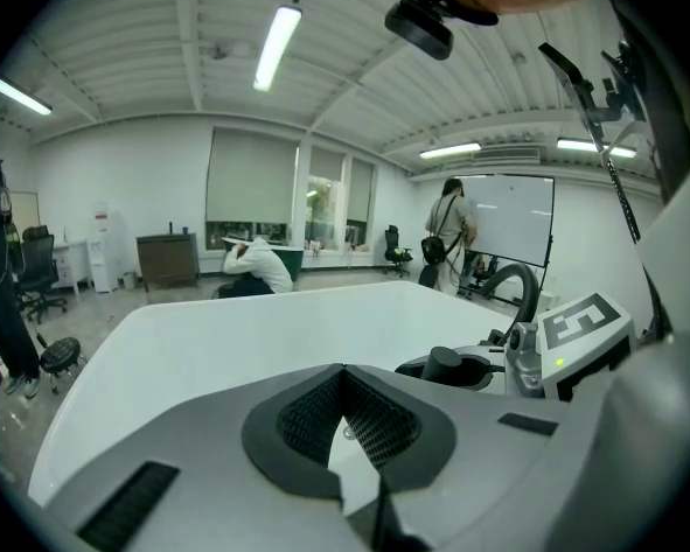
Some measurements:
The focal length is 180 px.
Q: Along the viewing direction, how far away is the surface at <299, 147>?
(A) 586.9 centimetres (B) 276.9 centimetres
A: (B) 276.9 centimetres
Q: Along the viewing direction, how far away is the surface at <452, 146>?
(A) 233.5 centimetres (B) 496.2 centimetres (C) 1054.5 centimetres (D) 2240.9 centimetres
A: (A) 233.5 centimetres
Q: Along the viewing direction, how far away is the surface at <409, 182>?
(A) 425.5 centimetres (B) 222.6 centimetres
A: (A) 425.5 centimetres
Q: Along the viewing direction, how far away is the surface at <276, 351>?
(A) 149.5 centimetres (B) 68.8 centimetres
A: (B) 68.8 centimetres
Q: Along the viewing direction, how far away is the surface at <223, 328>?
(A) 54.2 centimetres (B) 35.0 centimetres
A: (A) 54.2 centimetres
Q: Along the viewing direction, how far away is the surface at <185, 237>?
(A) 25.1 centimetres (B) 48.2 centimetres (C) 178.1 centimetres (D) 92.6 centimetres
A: (C) 178.1 centimetres
